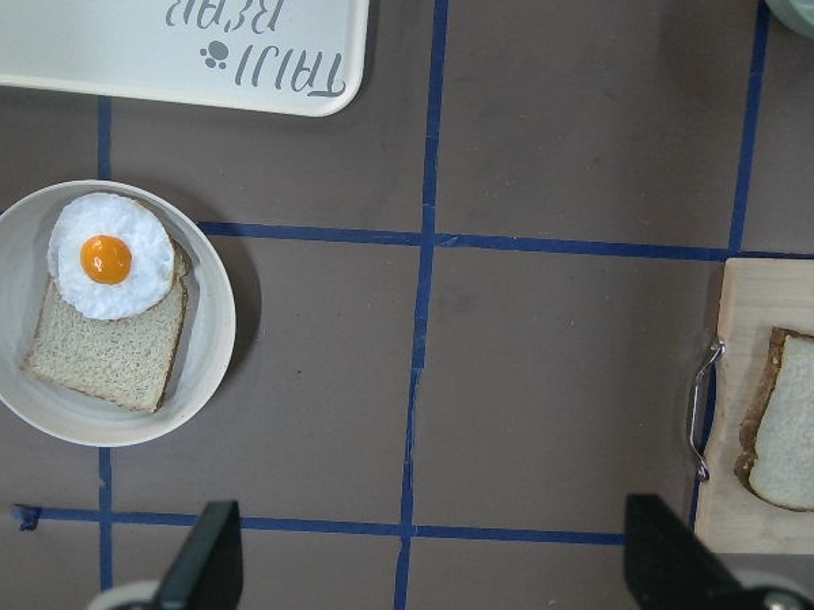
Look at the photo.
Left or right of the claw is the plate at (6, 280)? The plate at (6, 280)? left.
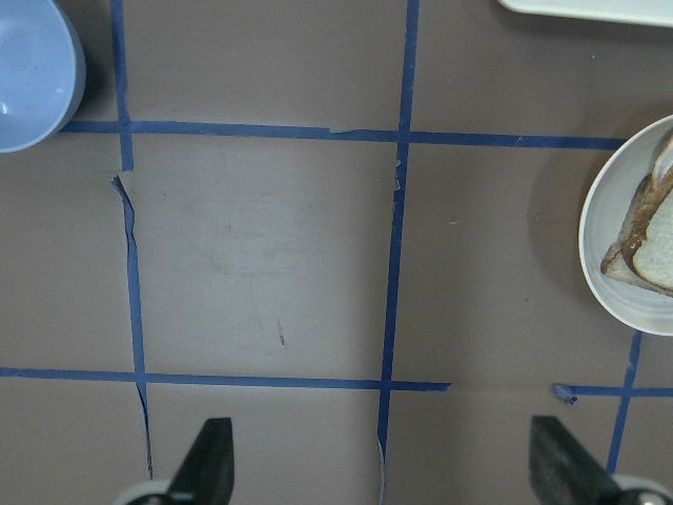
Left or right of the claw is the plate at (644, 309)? The plate at (644, 309)? right.
